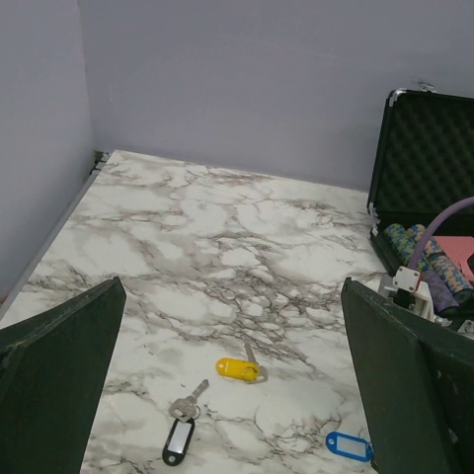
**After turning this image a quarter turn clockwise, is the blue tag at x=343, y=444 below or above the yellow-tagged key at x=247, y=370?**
below

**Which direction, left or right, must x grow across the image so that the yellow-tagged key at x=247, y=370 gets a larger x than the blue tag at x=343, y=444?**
left

